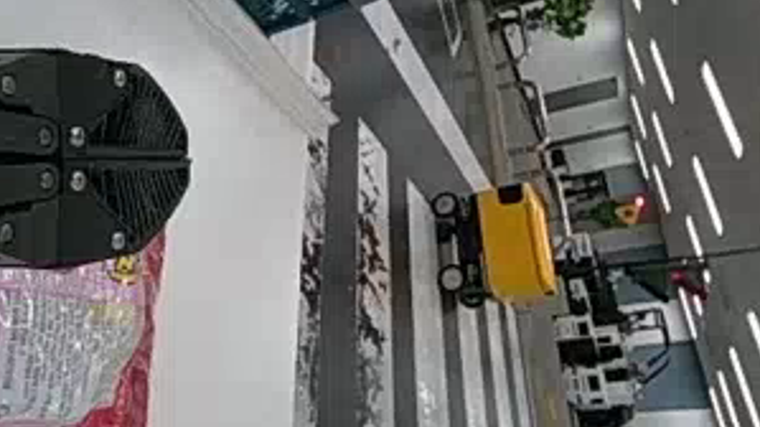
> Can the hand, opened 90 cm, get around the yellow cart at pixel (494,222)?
yes
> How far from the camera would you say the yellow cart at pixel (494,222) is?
around 369 cm
